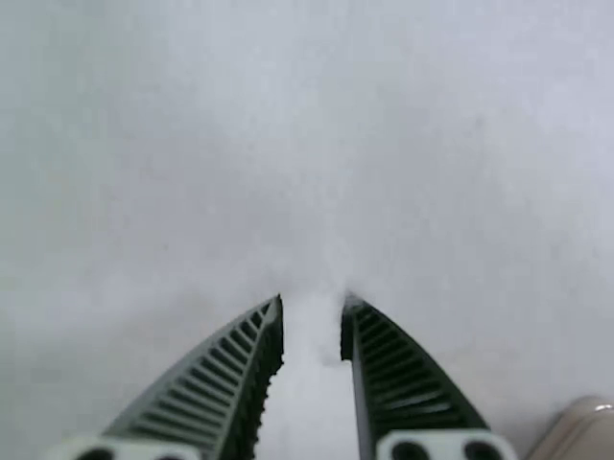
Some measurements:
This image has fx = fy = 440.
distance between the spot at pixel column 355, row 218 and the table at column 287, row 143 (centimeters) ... 3
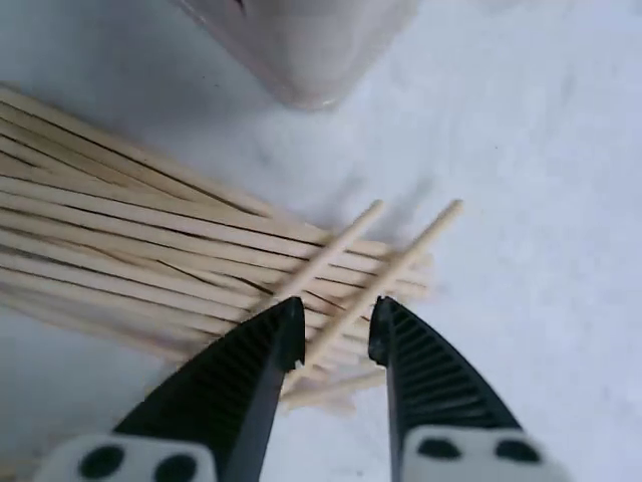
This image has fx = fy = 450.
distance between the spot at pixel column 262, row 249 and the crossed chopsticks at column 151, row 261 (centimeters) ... 4
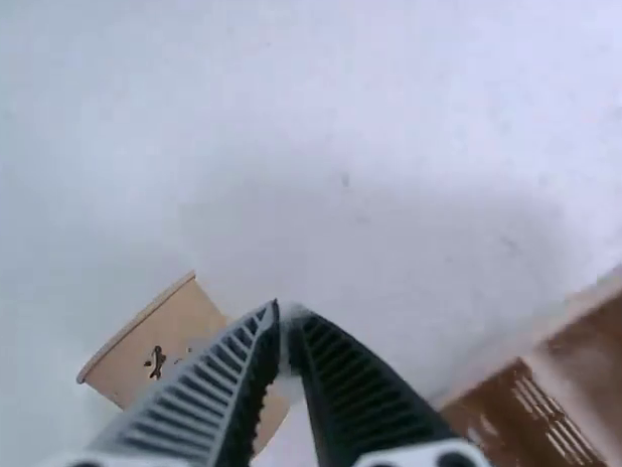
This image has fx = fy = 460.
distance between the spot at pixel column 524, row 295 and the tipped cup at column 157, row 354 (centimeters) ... 19
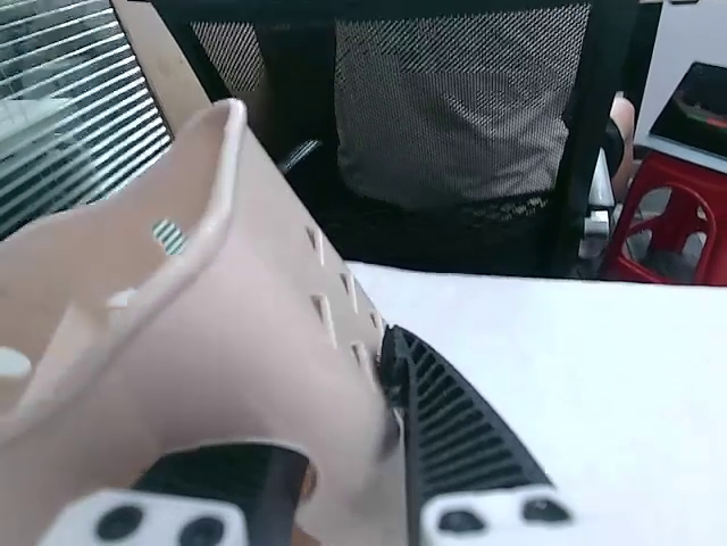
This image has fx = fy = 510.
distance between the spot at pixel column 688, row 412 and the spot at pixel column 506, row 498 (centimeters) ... 29
